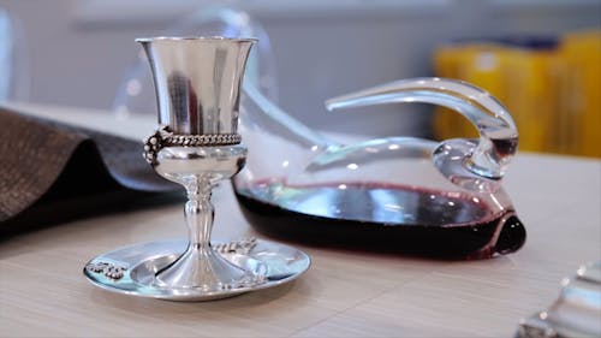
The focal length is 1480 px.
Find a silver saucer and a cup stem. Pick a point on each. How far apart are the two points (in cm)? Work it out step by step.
Silver saucer: at (165, 251), depth: about 88.7 cm
Cup stem: at (200, 213), depth: about 84.0 cm
Gap in the image plane: about 3.4 cm
Depth gap = 88.7 - 84.0 = 4.7 cm
Distance = sqrt(gap in the image plane^2 + depth gap^2) = sqrt(3.4^2 + 4.7^2) = 5.8 cm
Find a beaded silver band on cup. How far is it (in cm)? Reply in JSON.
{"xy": [184, 141], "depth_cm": 81.8}
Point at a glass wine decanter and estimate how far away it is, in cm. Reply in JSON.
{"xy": [385, 177], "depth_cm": 97.4}
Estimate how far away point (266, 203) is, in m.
0.97
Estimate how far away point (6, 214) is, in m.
0.97
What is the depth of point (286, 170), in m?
1.00
